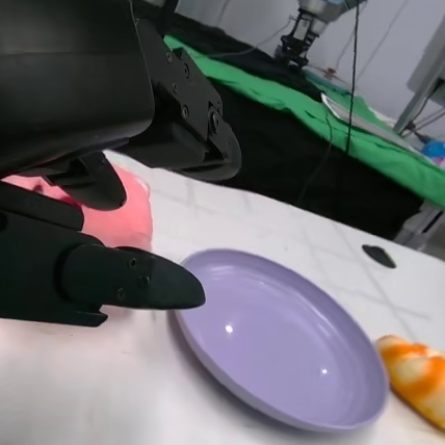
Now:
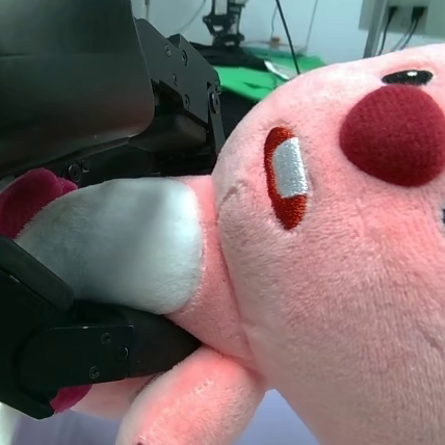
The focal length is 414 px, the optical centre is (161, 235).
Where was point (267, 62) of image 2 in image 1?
[323, 94]
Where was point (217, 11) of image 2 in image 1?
[296, 35]
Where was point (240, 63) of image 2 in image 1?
[301, 88]
